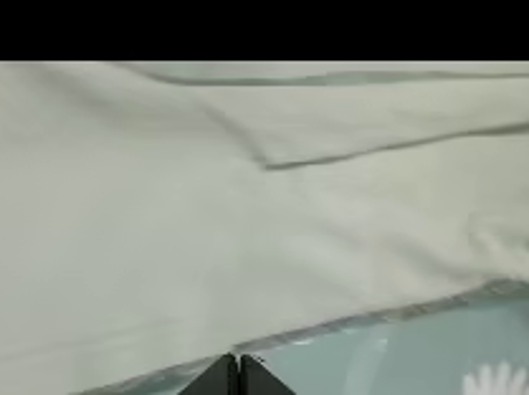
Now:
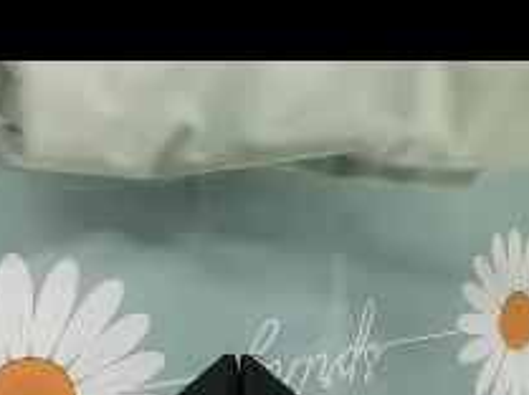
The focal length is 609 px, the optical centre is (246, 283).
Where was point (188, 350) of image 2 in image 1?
out of view
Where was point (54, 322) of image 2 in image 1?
out of view
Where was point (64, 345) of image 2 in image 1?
out of view
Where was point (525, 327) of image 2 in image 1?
out of view
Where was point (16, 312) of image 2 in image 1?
out of view
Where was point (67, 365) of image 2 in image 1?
out of view
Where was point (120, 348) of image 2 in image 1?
out of view
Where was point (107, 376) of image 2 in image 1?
out of view
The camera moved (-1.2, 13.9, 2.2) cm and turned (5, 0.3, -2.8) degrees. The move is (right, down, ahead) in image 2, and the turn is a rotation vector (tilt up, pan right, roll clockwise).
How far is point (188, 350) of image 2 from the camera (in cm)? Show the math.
Match in image 1: out of view, so can't triangulate
Estimated depth ≈ 27.8 cm
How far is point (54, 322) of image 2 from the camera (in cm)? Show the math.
Match in image 1: out of view, so can't triangulate
Estimated depth ≈ 24.6 cm
